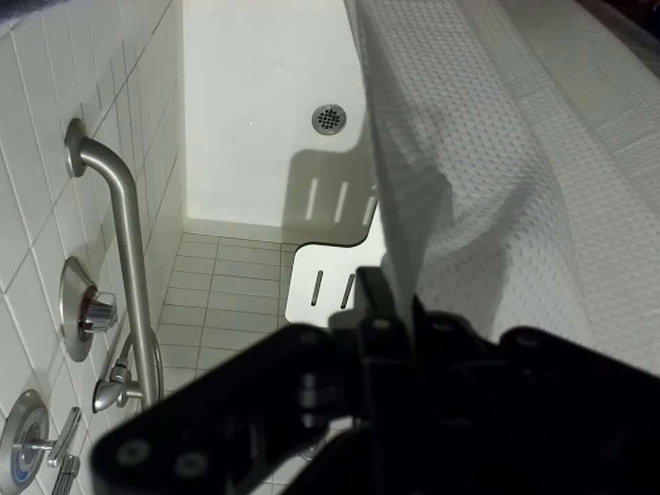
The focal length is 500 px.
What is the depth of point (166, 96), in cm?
133.4
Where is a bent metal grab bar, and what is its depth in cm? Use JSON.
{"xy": [88, 153], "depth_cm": 71.9}
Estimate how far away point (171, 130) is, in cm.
145.3
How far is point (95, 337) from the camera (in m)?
0.919
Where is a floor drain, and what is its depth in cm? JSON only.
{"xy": [329, 115], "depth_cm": 164.6}
